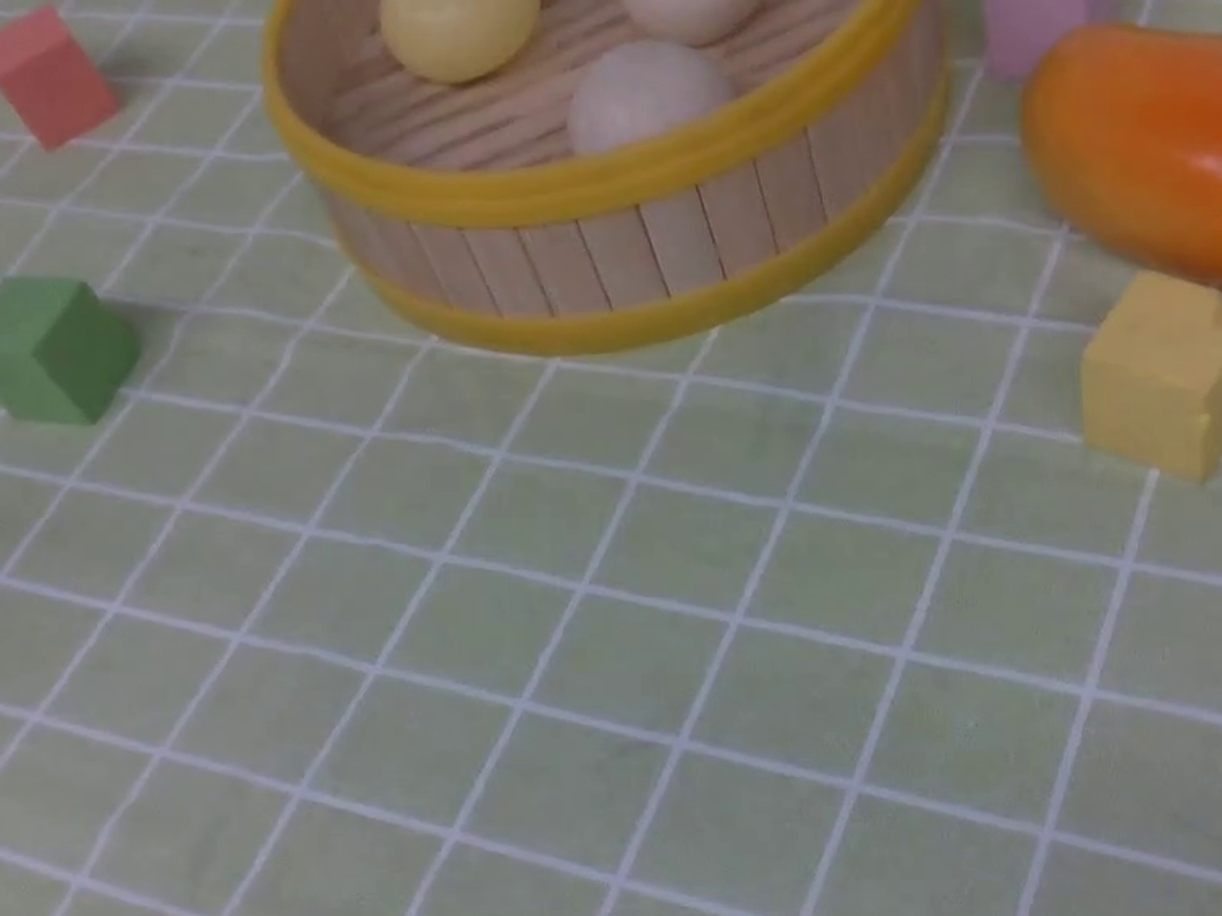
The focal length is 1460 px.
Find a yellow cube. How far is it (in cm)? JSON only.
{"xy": [1172, 358], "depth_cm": 37.3}
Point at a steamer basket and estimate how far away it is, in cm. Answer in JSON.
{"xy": [546, 253], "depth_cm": 44.1}
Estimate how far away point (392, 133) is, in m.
0.515
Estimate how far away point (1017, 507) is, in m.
0.401
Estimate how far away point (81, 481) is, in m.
0.494
